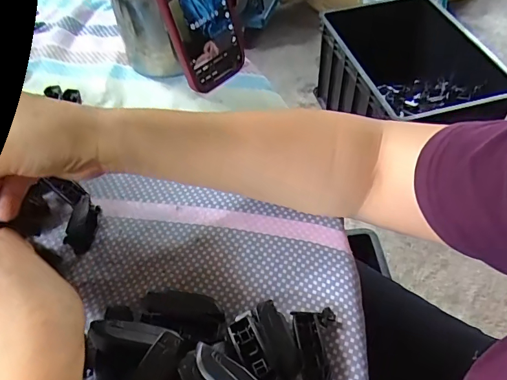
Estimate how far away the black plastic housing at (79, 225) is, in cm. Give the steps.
Edges: (90, 198), (74, 252)
Real size ≈ 4.6 cm
Apparent size = √((90 − 74)² + (252 − 198)²) = 56 px
Focal length ≈ 410 px
Depth = focal length × real size / apparent size = 410 × 4.6 / 56 = 33.7 cm
